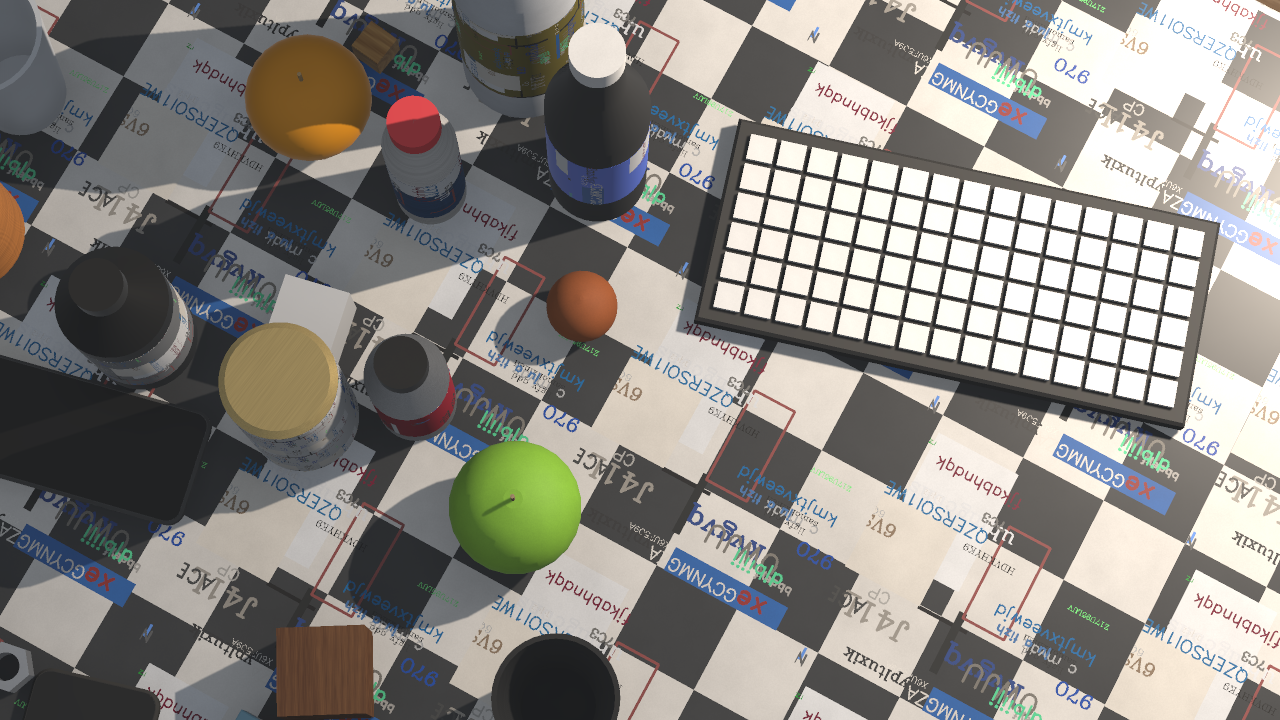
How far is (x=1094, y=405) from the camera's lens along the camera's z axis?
1.39m

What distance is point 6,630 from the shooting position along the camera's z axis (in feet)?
4.49

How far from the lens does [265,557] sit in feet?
4.52

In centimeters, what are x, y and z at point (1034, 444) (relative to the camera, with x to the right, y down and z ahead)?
(23.8, 5.1, 140.0)

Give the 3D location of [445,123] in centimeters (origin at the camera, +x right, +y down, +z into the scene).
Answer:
(-11.1, -13.5, 132.1)

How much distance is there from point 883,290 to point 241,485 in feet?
1.32

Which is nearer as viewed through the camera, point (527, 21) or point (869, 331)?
point (527, 21)

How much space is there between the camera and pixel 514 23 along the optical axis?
126.9 centimetres

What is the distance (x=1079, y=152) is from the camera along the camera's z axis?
4.716 feet

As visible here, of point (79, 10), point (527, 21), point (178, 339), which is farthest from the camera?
point (79, 10)

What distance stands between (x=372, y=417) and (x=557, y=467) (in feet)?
0.43

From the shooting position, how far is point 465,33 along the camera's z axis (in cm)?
132.6

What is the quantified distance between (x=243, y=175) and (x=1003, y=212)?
0.47 meters

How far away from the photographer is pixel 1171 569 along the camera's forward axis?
1.39 m

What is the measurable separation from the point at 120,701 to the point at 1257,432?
696mm

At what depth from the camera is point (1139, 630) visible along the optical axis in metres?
1.38

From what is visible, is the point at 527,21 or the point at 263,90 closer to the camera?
the point at 527,21
